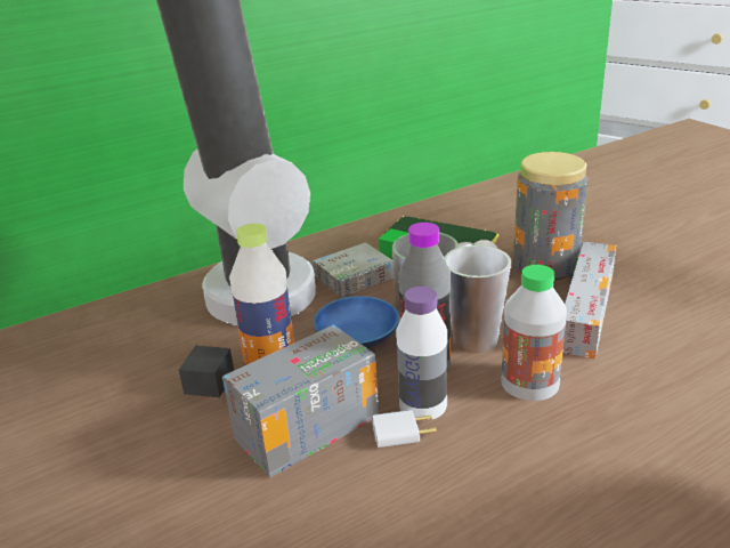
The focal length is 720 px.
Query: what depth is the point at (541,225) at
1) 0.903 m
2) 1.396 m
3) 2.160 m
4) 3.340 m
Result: 1) 0.903 m
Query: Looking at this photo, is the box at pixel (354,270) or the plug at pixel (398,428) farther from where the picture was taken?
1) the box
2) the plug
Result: 1) the box
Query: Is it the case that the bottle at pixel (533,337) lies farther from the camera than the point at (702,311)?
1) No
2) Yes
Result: 1) No
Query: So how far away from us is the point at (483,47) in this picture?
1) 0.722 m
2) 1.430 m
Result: 2) 1.430 m
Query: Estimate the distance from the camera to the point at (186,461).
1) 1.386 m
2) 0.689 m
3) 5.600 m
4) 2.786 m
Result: 2) 0.689 m
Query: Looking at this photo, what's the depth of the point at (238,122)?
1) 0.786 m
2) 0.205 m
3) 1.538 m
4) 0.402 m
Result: 1) 0.786 m
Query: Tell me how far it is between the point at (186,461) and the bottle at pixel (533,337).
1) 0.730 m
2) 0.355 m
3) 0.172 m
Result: 2) 0.355 m
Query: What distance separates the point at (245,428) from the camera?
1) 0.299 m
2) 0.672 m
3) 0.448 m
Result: 2) 0.672 m
